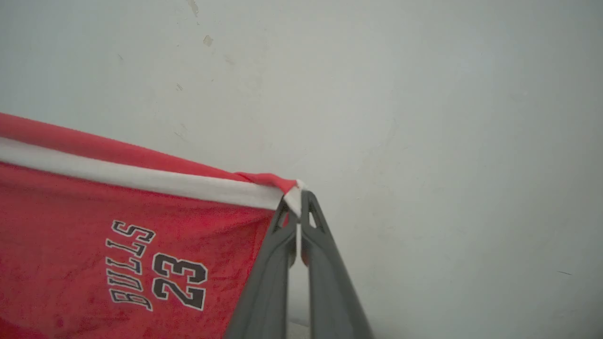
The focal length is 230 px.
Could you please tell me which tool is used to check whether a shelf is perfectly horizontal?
A spirit level
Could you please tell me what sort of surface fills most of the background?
A plain, pale surface with some marks
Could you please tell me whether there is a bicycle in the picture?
No, there is no bicycle in the picture.
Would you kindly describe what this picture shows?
Dark gripper fingers are pinching the white-trimmed edge of a red cloth printed with "BULLS 23" in front of a pale, slightly marked surface.
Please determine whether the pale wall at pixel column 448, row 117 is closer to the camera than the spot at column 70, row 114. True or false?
true
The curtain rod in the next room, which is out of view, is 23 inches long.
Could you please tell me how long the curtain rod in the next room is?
The curtain rod is 23 inches long.
